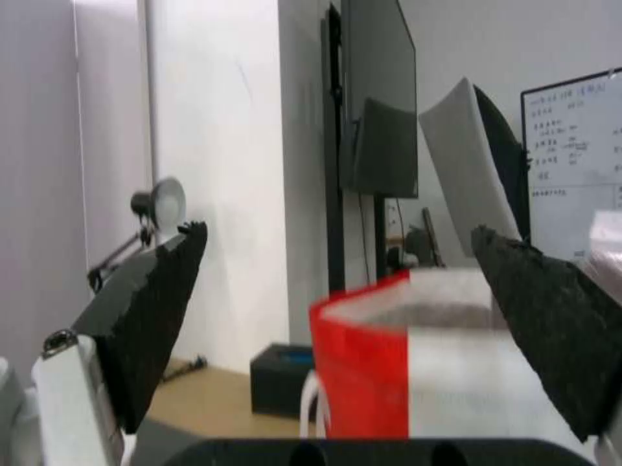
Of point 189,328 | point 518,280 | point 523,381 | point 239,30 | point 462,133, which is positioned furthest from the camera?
point 462,133

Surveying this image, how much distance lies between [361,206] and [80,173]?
113.2 centimetres

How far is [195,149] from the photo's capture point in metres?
1.024

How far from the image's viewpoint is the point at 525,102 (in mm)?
2246

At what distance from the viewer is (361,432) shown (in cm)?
19.6

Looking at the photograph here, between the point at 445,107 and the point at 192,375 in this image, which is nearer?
the point at 192,375

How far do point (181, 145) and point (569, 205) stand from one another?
8.098 feet

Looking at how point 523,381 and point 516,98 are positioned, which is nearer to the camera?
point 523,381

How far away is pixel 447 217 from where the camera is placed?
2624mm

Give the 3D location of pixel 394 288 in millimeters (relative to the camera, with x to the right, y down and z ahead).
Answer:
(97, 49, 370)

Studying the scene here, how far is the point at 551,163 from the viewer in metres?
2.188

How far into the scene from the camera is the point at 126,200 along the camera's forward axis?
114.8cm

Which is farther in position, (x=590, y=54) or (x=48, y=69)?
(x=590, y=54)

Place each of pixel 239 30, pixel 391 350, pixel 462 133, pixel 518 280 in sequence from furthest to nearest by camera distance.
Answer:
1. pixel 462 133
2. pixel 239 30
3. pixel 391 350
4. pixel 518 280

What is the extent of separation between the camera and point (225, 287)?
98.5cm

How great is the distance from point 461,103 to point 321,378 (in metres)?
1.392

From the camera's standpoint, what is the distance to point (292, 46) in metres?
0.916

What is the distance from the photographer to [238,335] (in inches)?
37.99

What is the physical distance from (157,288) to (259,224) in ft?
2.754

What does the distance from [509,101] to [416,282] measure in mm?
2606

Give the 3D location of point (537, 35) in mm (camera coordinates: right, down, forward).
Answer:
(1669, -1097, 2325)

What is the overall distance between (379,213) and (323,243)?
1.506 ft

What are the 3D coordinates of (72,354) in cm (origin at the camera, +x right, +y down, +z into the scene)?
(-4.9, 1.9, 6.4)
